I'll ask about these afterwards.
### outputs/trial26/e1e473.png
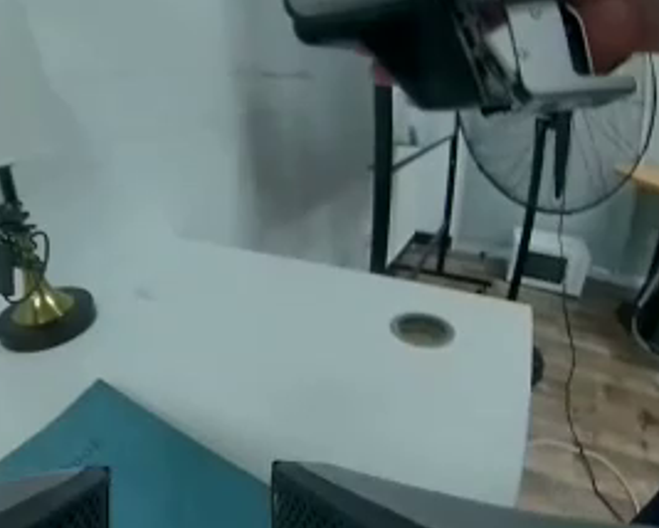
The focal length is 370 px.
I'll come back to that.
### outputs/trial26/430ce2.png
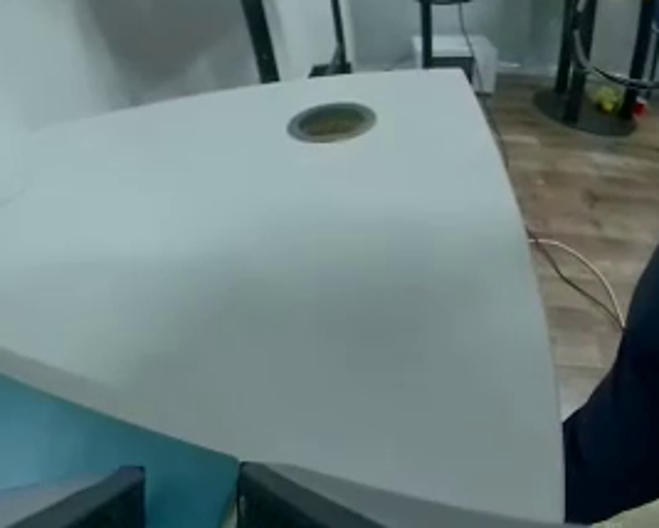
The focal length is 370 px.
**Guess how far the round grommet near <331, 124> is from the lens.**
285 mm.

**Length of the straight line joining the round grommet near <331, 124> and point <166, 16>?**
838 mm.

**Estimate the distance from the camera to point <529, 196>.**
1376 mm.

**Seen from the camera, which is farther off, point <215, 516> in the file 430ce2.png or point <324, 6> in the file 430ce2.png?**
Point <324, 6> in the file 430ce2.png.

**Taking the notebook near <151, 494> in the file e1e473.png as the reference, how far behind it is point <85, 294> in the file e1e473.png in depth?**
214 mm.

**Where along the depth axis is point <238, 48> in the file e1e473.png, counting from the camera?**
783 mm.

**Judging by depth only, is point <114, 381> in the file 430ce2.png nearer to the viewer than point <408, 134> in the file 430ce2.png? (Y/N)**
Y.

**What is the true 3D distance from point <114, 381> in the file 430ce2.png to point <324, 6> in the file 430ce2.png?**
2480 mm.

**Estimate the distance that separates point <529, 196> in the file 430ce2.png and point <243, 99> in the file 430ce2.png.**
1313 mm.

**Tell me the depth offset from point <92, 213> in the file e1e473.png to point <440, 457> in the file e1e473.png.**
-243 mm.

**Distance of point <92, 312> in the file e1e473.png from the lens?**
386 mm.

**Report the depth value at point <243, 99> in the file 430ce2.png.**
342 mm.

